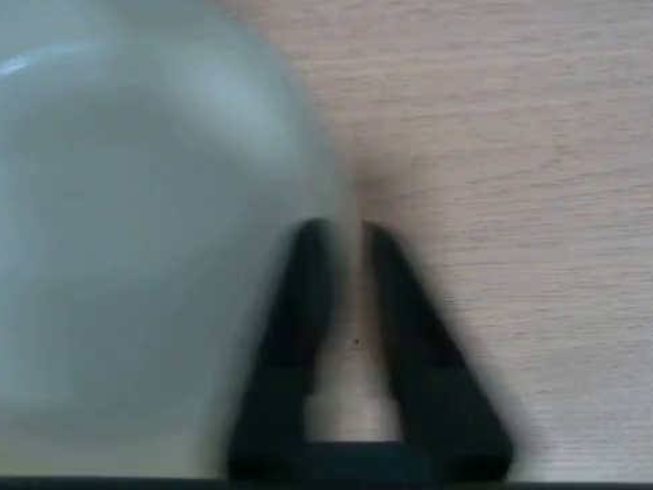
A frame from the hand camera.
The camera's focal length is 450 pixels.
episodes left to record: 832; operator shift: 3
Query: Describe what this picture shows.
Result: A black two-fingered gripper is at the rim of a pale, rounded dish on a light wood-grain surface.
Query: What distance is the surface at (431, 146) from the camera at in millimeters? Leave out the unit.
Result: 141
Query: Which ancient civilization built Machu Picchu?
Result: Machu Picchu was built by the Inca.
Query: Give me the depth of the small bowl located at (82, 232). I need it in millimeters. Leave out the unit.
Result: 137
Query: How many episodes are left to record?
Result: 832 episodes
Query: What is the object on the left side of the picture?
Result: It is a pale, rounded dish that looks like a bowl or plate.
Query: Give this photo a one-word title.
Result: Gripping
